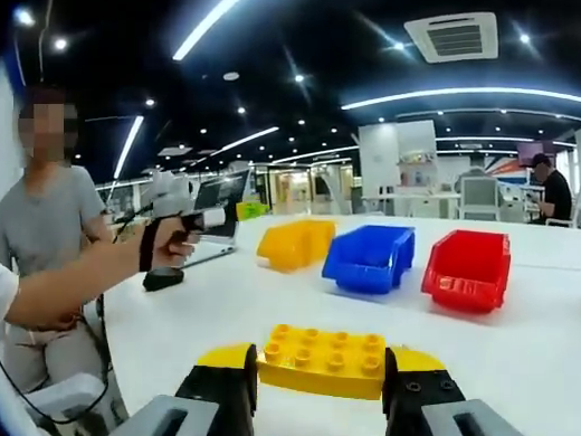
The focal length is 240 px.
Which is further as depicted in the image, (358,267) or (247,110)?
(247,110)

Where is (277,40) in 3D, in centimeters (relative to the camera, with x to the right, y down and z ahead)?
(-22.5, -209.2, 219.6)

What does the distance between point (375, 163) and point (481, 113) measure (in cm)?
277.7

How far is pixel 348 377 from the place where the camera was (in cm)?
8.0

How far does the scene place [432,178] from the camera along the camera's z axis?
11.156 feet

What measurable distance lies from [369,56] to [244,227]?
9.068ft

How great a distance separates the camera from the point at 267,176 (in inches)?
198.36

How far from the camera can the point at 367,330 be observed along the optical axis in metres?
0.241

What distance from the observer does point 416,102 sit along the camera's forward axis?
3668 millimetres

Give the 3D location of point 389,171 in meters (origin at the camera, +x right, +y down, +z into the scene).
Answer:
(2.008, -0.990, 4.484)

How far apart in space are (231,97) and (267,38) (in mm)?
1541

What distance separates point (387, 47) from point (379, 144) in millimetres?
2605

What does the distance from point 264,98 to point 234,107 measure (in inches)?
24.30

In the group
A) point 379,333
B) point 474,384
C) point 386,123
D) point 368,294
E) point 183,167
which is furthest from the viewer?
point 183,167

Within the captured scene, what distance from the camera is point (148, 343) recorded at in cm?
23.6

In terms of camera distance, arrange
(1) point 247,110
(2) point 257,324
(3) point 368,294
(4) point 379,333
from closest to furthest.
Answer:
(4) point 379,333 < (2) point 257,324 < (3) point 368,294 < (1) point 247,110

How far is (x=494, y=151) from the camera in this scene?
4.064 metres

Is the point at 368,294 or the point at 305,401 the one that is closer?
the point at 305,401

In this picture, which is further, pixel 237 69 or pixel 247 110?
pixel 247 110

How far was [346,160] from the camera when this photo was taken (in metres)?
4.916

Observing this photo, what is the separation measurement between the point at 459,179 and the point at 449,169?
325.3 cm

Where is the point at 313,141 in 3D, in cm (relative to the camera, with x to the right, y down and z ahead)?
(47.5, -170.1, 500.6)

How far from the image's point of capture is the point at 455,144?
4.522 metres
